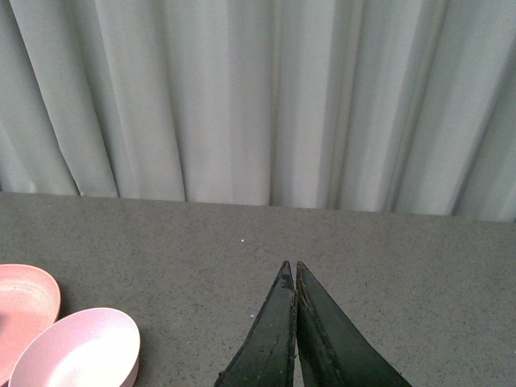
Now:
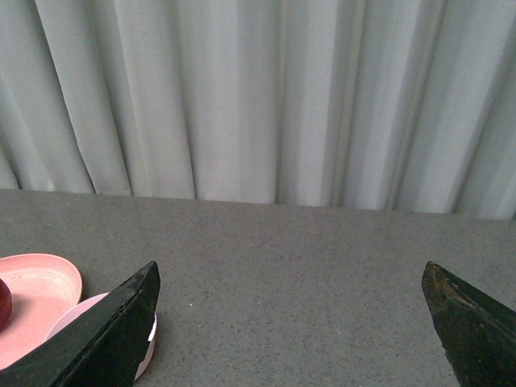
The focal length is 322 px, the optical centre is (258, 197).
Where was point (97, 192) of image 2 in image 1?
[81, 194]
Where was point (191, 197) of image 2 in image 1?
[181, 199]
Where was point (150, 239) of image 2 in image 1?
[136, 245]
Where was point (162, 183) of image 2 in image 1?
[150, 184]
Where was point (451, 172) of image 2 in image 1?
[452, 172]
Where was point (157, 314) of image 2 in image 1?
[142, 330]
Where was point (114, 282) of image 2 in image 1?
[96, 294]
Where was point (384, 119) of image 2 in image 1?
[383, 117]
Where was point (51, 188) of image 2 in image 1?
[32, 189]
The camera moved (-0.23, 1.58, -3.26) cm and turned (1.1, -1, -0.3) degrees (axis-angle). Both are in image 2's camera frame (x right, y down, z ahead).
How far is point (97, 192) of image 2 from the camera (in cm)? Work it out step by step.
Same point in image 1: (81, 194)
Lens distortion: small
With the camera's turn undone = (81, 194) rotated by (-1.1, 1, 0.3) degrees = (88, 199)
Disparity in x = 88 - 97 = -9 px, too small to triangulate
Depth by eye: about 71.2 cm
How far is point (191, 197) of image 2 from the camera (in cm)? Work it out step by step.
Same point in image 1: (181, 199)
Lens distortion: small
With the camera's turn undone = (181, 199) rotated by (-1.1, 1, 0.3) degrees = (187, 205)
Disparity in y = 205 - 197 = 8 px, too small to triangulate
Depth by eye: about 70.1 cm
